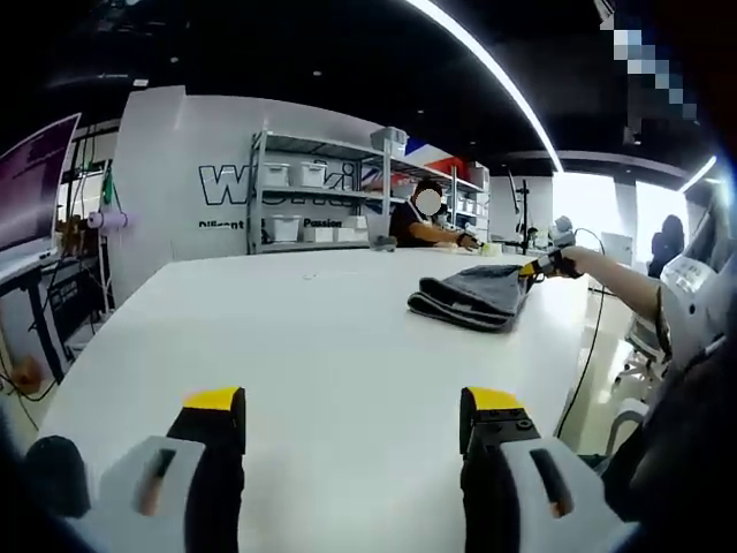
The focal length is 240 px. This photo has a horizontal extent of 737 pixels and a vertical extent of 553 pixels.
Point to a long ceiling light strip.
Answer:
[487, 61]

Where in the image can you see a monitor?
(35,179)

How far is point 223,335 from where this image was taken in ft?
0.92

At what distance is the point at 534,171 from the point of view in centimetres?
472.7

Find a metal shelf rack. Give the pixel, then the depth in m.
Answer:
(317,190), 2.200 m

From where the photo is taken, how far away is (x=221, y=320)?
0.33 m

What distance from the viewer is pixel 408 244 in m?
1.68

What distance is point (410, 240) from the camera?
5.452 ft

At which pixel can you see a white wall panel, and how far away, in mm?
(184, 173), 1854 mm

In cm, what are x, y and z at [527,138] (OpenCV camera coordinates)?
(332.2, -283.5, 344.2)

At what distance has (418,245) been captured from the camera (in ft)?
5.48

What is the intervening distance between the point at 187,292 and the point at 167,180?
231.1 centimetres

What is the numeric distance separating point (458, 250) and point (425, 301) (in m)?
1.32

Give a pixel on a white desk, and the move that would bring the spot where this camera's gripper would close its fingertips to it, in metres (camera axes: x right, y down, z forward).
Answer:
[299,346], offset (-0.073, 0.029, 0.150)

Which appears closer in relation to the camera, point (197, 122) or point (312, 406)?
point (312, 406)

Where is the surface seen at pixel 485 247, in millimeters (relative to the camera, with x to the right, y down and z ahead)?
(792, -209, 1432)

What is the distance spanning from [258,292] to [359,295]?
8.59 inches

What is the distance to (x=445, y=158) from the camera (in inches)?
173.02

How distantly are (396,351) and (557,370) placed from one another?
0.661 ft

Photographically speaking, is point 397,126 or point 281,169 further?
point 397,126

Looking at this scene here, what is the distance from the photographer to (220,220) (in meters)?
2.25

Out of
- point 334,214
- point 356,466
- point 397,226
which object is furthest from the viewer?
point 334,214
